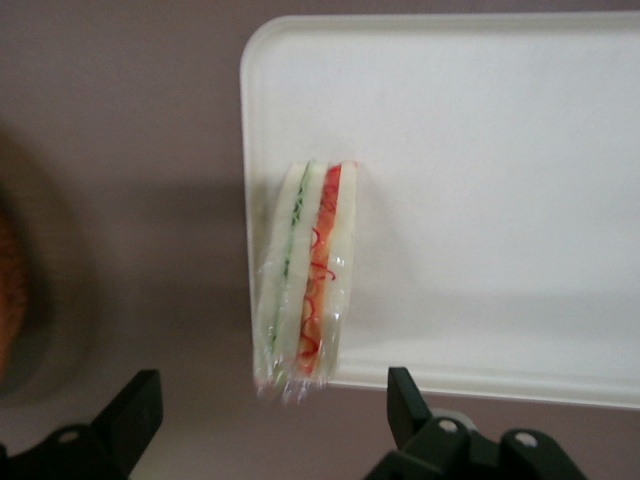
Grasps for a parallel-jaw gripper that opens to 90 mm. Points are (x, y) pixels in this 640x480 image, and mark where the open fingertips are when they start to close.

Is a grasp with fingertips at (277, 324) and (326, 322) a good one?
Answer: No

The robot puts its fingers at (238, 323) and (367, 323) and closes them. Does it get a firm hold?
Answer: Yes

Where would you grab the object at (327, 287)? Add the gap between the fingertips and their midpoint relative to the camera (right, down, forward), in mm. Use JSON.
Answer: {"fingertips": [[246, 274], [363, 287]], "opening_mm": 73, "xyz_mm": [-11, 22, 239]}

